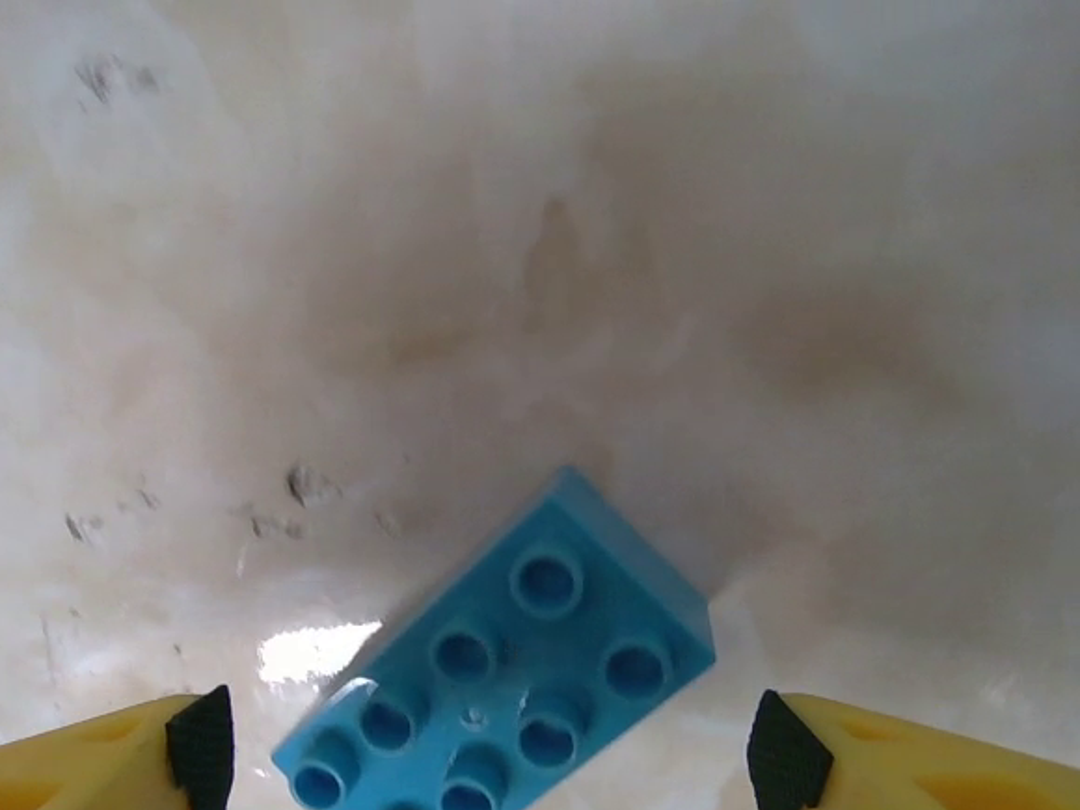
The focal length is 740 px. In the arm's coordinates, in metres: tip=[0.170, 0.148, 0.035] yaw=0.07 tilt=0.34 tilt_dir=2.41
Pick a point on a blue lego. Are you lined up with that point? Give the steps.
Blue lego: at (503, 680)
Spot straight below the gripper: (504, 695)
Gap right in the image: about -0.001 m
Gap up in the image: about 0.002 m
Image right, in the arm's axes = (cos(yaw), sin(yaw)) = (cos(0.07), sin(0.07)) = (0.998, 0.070)
Image up, in the arm's axes = (-sin(yaw), cos(yaw)) = (-0.070, 0.998)
Move = gap right * image right + gap up * image up = -0.001 * (0.998, 0.070) + 0.002 * (-0.070, 0.998) = (-0.001, 0.002) m
New position = tip + move = (0.170, 0.148) + (-0.001, 0.002) = (0.169, 0.150) m
Distance to move = sqrt((-0.001)^2 + 0.002^2) = 0.002 m
Lined up (within 0.02 m)? 0.002 < 0.02, so yes
